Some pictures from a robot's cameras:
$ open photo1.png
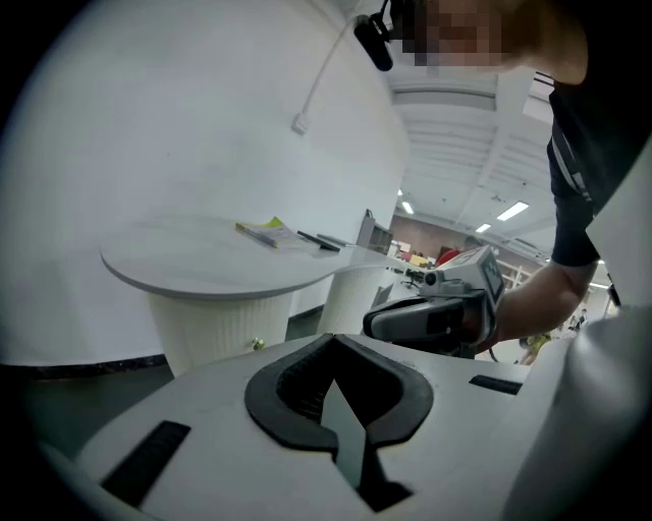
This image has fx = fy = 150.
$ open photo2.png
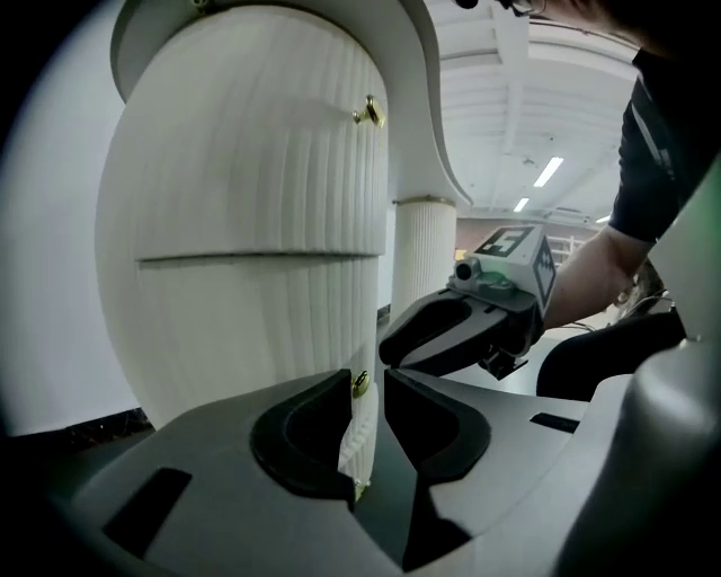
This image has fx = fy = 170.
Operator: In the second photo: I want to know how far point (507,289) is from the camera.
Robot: It's 5.0 inches away.
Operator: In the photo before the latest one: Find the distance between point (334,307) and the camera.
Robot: The depth is 34.6 inches.
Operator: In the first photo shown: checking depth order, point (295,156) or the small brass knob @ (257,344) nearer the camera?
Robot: The small brass knob @ (257,344) is nearer.
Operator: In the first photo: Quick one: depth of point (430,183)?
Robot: Roughly 125.5 inches.
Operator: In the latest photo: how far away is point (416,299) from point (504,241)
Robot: Roughly 22.0 inches in a straight line.
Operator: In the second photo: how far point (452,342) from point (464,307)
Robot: Around 2.3 inches, point to point.
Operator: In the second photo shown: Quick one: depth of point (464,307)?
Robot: That's 6.1 inches.
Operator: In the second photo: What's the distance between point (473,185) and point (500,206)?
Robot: 66.6 inches or so.
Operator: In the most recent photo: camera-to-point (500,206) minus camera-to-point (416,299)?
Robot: Depth difference is 143.8 inches.
